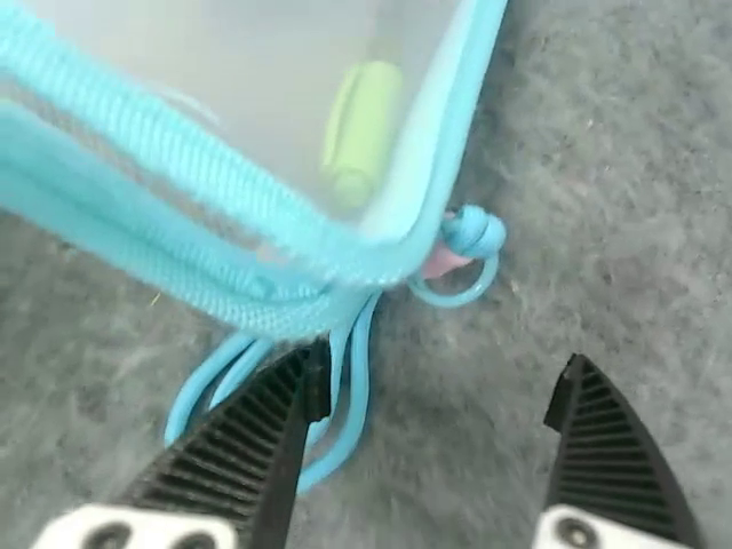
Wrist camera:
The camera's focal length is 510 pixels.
Question: Quick one: depth of the point at <251, 495>? (in centimeters) Digits only.
Answer: 8.5

Question: How far back from the lens is the point at <235, 495>? (in centimeters) Digits only.
Answer: 8.4

Question: Give me the range from the camera to the point at <669, 419>. (in centimeters) Digits only.
Answer: 18.0

Question: Say the depth of the point at <617, 488>. (in centimeters) Digits only.
Answer: 8.4

Question: Say how far the point at <669, 419> is from the point at <551, 444>. (in centimeters) Digits only.
Answer: 4.5

